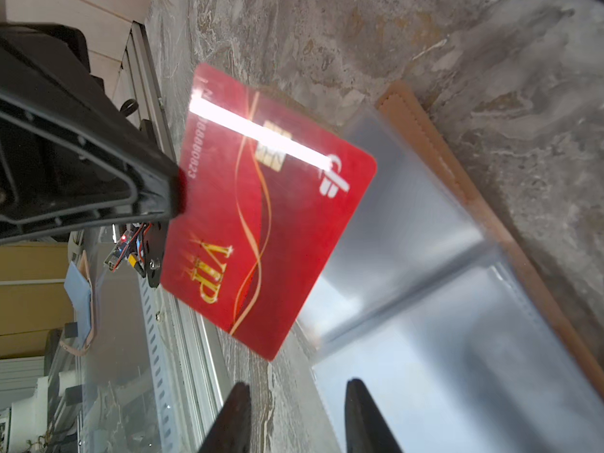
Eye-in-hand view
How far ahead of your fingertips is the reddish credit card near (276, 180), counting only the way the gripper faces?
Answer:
23 millimetres
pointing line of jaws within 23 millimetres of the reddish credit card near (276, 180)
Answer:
no
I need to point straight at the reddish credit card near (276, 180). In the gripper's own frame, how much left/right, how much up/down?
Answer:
left: 7 millimetres, up: 55 millimetres
